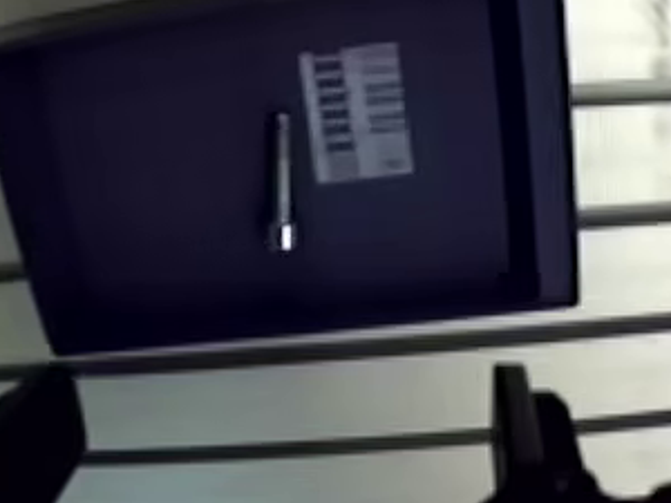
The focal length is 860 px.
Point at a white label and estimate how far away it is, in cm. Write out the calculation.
Location: (352, 74)
Opposite edges: (347, 47), (364, 178)
Apparent size = √((364 - 347)² + (178 - 47)²) = 132 px
Real size ≈ 4.9 cm
Distance = focal length × real size / apparent size = 860 × 4.9 / 132 = 31.9 cm
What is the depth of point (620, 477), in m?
0.391
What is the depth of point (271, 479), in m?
0.388
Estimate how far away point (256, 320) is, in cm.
32.9
